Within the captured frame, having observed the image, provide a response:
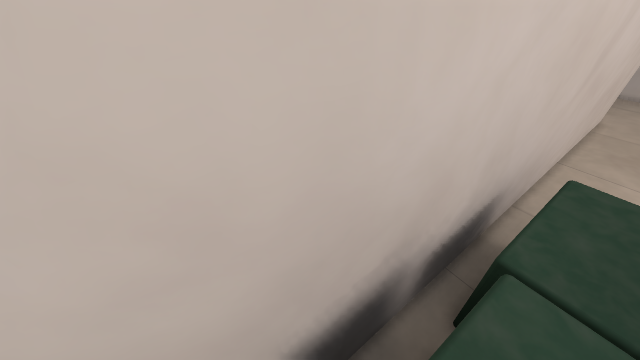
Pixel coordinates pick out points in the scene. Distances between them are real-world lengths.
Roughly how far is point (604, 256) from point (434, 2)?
2.137ft

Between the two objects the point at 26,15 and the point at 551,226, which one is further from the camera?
the point at 551,226

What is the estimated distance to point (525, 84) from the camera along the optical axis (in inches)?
18.39

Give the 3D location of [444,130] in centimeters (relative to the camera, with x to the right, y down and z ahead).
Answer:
(18.3, -7.3, 36.2)

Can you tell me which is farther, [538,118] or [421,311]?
[421,311]

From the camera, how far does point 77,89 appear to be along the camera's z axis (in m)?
0.117

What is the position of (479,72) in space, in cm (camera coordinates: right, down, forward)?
(21.9, -14.8, 33.9)

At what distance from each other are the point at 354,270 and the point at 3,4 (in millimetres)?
432

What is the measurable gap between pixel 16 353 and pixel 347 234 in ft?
0.984

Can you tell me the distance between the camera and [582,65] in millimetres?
646

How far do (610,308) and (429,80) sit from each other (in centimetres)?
54.3

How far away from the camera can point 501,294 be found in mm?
383

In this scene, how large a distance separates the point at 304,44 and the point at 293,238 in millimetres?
190

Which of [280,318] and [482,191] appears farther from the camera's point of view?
[482,191]

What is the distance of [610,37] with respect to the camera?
0.677m

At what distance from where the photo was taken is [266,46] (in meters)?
0.158

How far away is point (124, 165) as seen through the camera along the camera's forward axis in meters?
0.144

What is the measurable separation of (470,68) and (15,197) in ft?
1.402

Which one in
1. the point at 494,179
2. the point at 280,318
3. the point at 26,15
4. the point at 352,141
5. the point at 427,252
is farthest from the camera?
the point at 494,179

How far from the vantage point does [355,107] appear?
0.760 feet

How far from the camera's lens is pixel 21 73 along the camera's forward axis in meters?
0.105

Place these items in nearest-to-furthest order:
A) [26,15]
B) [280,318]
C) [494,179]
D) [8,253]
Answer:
[26,15] < [8,253] < [280,318] < [494,179]

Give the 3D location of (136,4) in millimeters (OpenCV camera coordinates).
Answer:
(-85, -82, 115)
